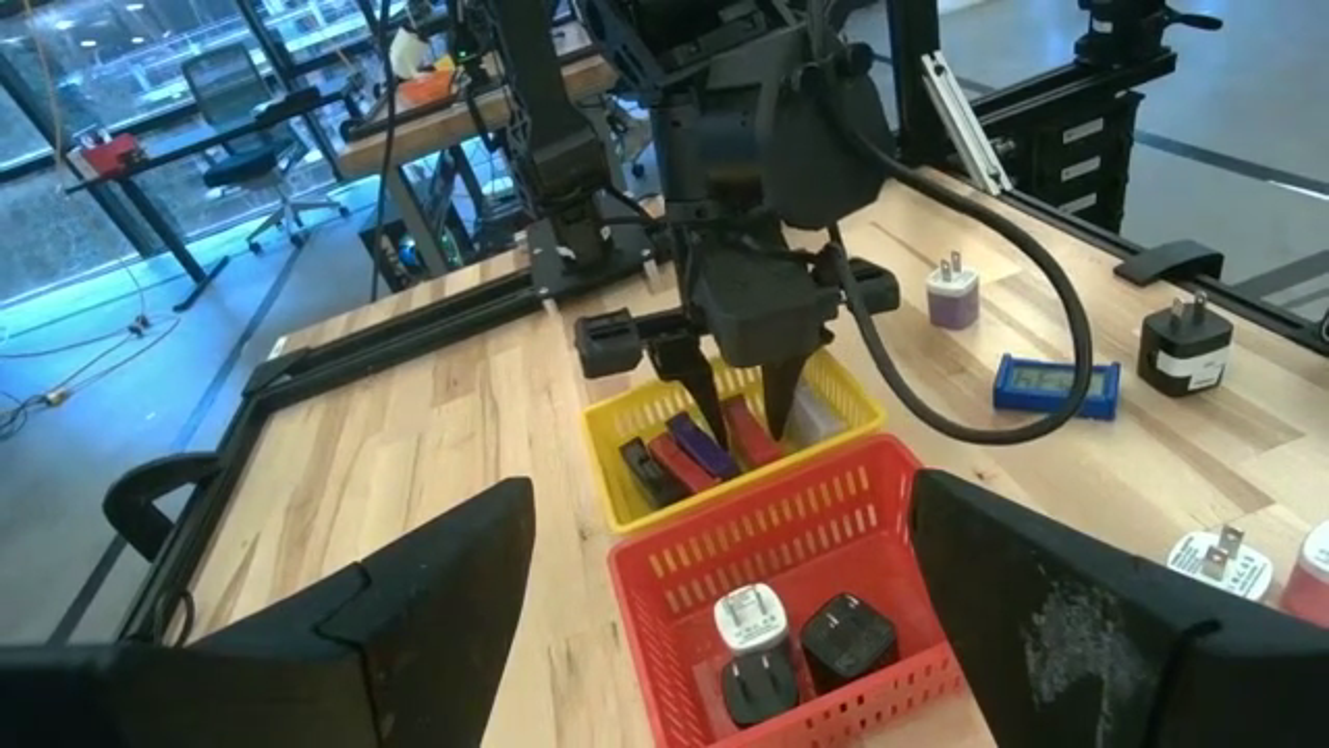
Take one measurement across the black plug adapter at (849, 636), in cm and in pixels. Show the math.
True size ≈ 3.7 cm
Opposite edges: (806, 656), (887, 619)
Size in pixels = √((887 - 806)² + (656 - 619)²) = 89 px
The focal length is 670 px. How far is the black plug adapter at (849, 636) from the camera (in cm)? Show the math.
Depth = focal length × true size / size in pixels = 670 × 3.7 / 89 = 27.9 cm
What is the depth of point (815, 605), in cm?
33.0
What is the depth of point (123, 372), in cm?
346.1
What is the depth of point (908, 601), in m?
0.319
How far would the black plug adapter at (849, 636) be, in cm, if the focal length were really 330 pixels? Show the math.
Depth = focal length × true size / size in pixels = 330 × 3.7 / 89 = 13.7 cm
